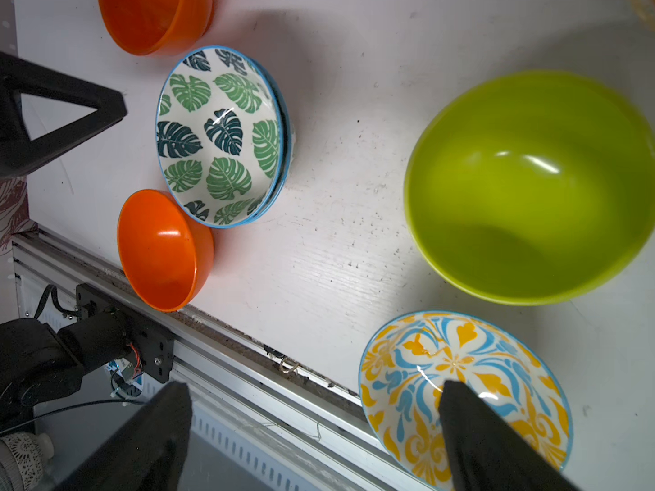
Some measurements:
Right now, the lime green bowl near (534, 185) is 18.1 centimetres from the gripper tips.
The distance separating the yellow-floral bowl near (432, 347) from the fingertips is 17.3 centimetres.
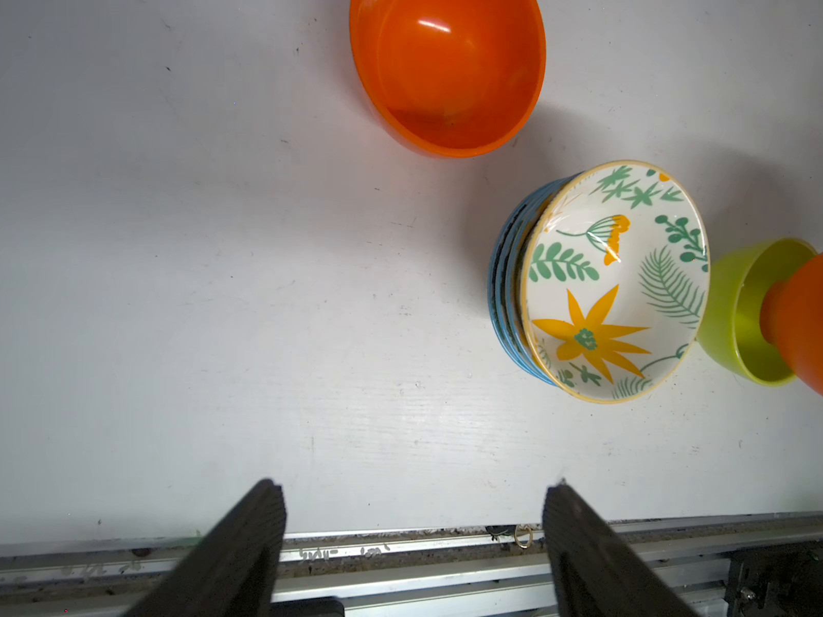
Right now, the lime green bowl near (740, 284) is 29.5 centimetres from the gripper tips.
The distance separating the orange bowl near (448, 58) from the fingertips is 23.9 centimetres.
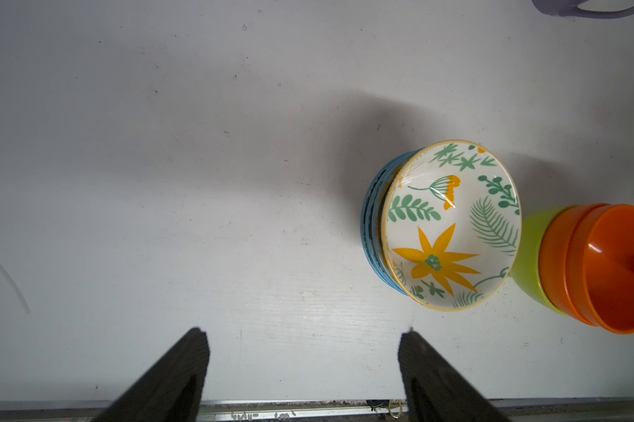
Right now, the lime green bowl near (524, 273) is 29.3 centimetres from the gripper tips.
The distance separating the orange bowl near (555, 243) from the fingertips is 27.7 centimetres.
